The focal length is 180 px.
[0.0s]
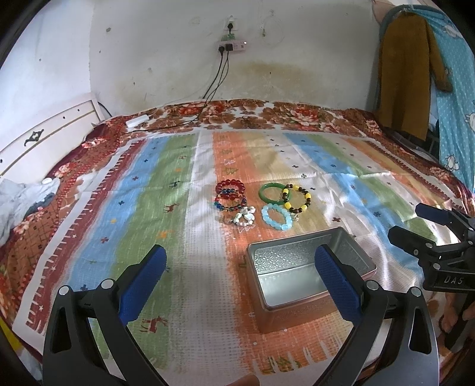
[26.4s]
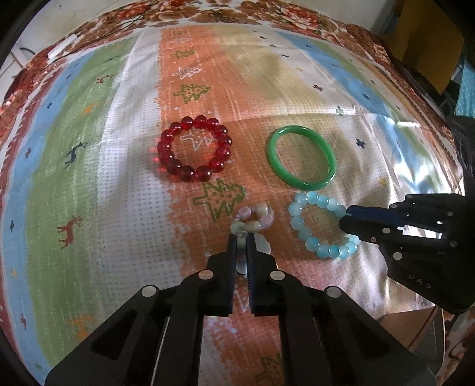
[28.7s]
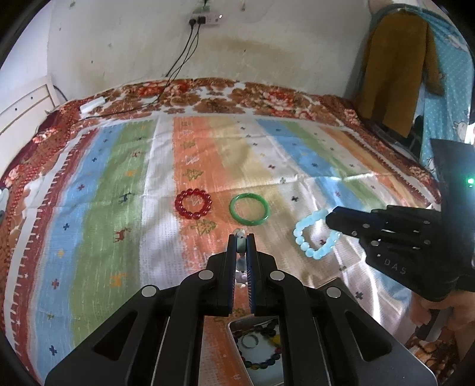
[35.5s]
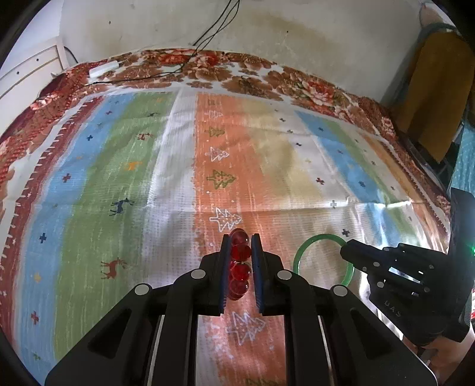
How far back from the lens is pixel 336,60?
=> 701 millimetres
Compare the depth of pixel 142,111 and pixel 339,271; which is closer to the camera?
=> pixel 339,271
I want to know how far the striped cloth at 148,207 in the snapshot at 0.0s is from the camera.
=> 358 millimetres
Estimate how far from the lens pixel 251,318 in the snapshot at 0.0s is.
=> 187 millimetres
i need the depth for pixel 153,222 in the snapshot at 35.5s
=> 205 millimetres
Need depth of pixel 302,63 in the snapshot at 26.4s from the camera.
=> 269 millimetres
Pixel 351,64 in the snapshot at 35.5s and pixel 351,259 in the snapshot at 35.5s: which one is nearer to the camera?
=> pixel 351,259 in the snapshot at 35.5s
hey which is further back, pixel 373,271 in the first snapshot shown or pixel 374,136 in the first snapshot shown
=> pixel 374,136 in the first snapshot shown
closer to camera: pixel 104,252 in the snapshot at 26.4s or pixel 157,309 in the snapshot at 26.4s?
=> pixel 157,309 in the snapshot at 26.4s
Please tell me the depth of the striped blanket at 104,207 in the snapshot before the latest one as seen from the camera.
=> 273 millimetres
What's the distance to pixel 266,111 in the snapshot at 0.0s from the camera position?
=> 984 millimetres
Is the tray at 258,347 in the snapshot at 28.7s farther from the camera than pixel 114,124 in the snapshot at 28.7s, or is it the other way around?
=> pixel 114,124 in the snapshot at 28.7s
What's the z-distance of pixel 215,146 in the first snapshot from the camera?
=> 628 millimetres
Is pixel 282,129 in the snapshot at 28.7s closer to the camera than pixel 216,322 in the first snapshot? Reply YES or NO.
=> NO
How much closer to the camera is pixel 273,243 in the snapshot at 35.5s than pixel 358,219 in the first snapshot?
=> 104 millimetres
